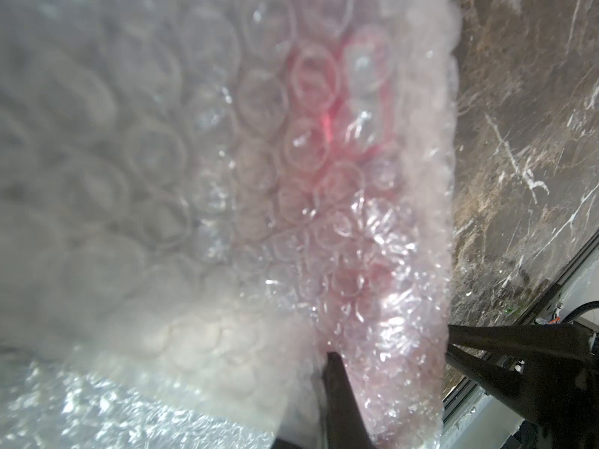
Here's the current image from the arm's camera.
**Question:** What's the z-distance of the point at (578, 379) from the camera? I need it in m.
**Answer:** Roughly 0.12 m from the viewpoint.

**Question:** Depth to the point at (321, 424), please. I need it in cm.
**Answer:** Roughly 7 cm.

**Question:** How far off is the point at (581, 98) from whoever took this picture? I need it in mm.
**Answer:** Estimated at 215 mm.

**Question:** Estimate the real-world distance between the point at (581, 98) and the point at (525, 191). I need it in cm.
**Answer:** About 10 cm.

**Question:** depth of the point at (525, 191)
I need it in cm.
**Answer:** Around 22 cm.

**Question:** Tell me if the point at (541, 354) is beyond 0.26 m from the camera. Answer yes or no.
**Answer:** No

